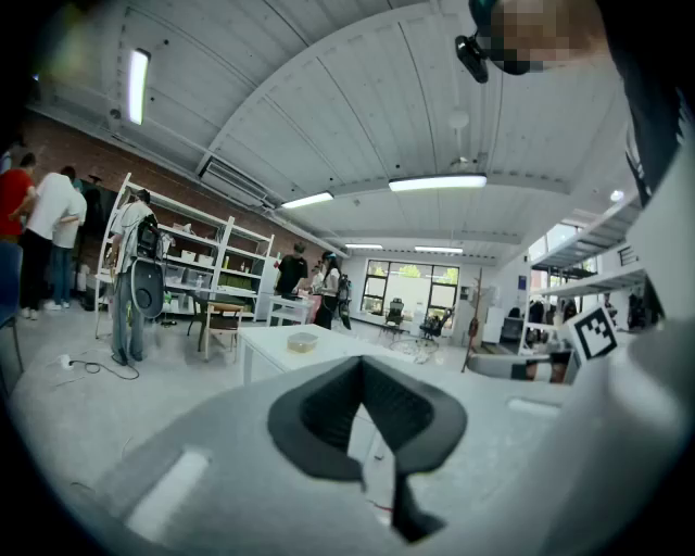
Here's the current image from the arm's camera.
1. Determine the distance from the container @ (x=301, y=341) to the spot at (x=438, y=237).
That's roughly 393.5 cm.
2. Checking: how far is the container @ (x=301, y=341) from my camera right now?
I'd estimate 73.2 cm.
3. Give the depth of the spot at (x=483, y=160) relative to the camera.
About 146.3 cm.
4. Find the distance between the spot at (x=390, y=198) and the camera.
It's 286.5 cm away.
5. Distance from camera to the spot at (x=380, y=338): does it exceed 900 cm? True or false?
False
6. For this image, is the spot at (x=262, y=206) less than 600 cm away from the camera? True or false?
True
